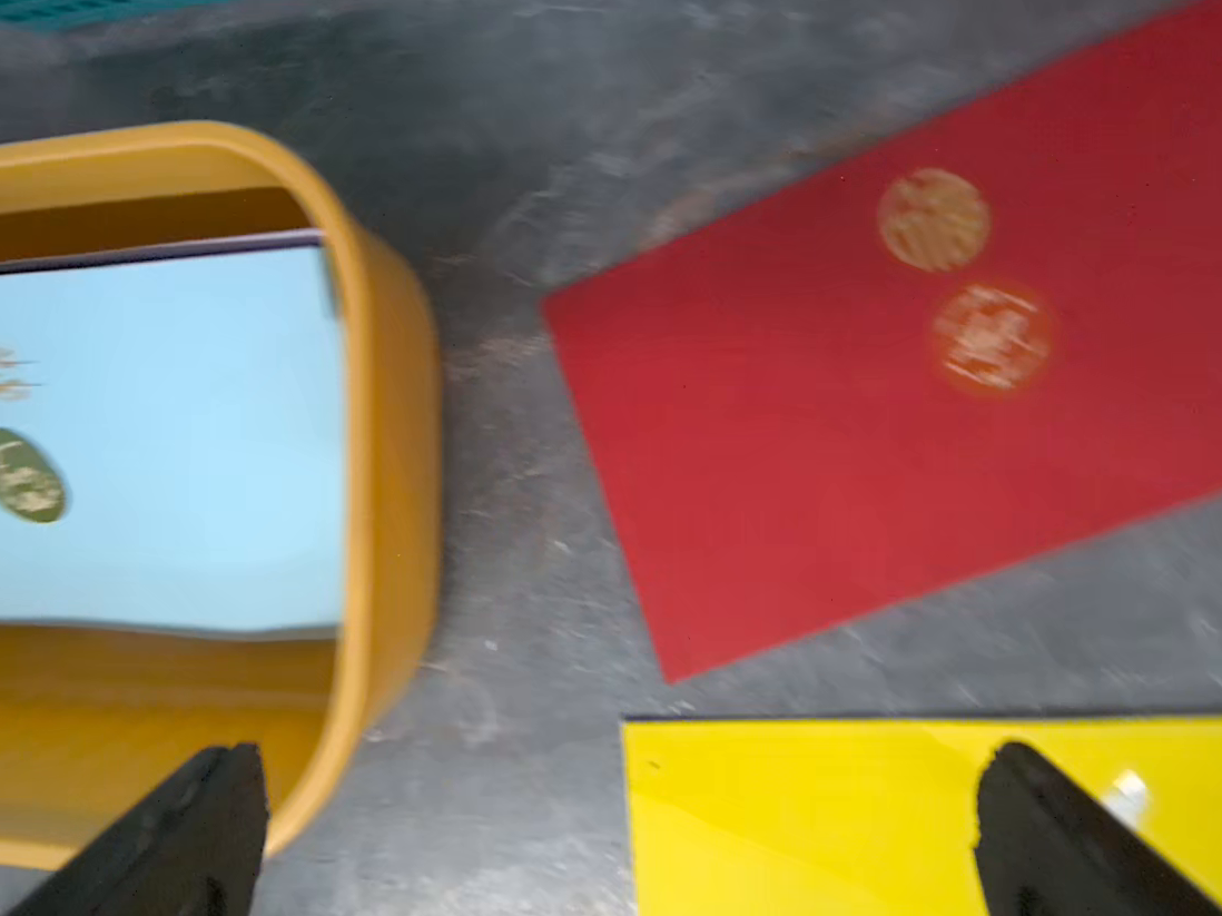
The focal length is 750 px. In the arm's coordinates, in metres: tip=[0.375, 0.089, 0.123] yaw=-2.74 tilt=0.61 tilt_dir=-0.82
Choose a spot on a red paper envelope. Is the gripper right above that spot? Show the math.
Red paper envelope: at (1145, 283)
Going straight down, the gripper lands at: (721, 598)
Gap right in the picture ~ 0.109 m
Gap up in the picture ~ 0.080 m
Picture right, in the arm's axes = (cos(yaw), sin(yaw)) = (cos(-2.74), sin(-2.74)) = (-0.920, -0.391)
Picture up, in the arm's axes = (-sin(yaw), cos(yaw)) = (0.391, -0.920)
Move = gap right * picture right + gap up * picture up = 0.109 * (-0.920, -0.391) + 0.080 * (0.391, -0.920) = (-0.069, -0.116) m
New position = tip + move = (0.375, 0.089) + (-0.069, -0.116) = (0.306, -0.027) m
Length of the move = sqrt((-0.069)**2 + (-0.116)**2) = 0.135 m
Lined up (within 0.02 m)? 0.135 >= 0.02, so no
